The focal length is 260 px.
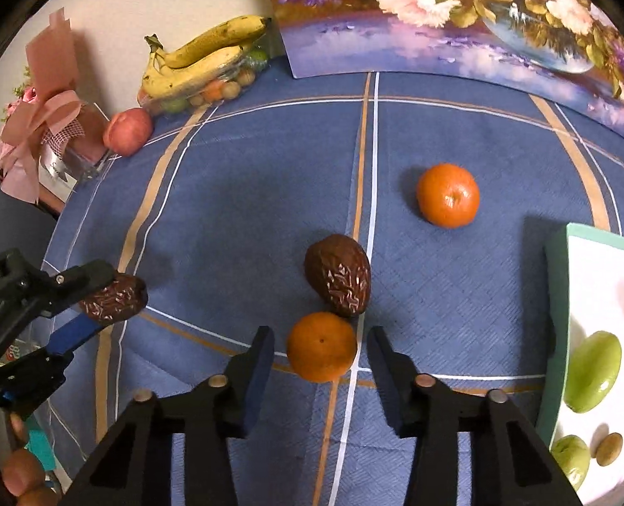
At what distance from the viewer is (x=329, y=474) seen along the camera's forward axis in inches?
4.04

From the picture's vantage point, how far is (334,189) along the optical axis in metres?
0.172

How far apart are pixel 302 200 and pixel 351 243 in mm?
61

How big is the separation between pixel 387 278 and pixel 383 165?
82 millimetres

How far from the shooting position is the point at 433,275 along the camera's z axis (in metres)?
0.134

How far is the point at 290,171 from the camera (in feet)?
0.622

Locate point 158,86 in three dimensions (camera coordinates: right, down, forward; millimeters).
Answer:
(-212, -233, 250)

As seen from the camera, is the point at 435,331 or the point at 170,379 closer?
the point at 435,331

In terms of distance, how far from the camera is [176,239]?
19.6 centimetres

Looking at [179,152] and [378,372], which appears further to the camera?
[179,152]

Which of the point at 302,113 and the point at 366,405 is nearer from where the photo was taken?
the point at 366,405

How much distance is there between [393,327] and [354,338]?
0.026m

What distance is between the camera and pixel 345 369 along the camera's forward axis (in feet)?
0.372

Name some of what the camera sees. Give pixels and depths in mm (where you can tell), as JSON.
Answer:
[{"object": "flower painting", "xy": [464, 23]}, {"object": "small orange", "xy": [321, 346], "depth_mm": 111}, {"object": "pink gift bouquet", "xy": [48, 119]}]

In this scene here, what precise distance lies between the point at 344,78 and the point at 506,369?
0.301m

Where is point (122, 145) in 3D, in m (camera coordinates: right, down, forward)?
(-0.281, -0.164, 0.278)

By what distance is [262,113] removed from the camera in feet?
0.775

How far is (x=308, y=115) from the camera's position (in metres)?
0.215
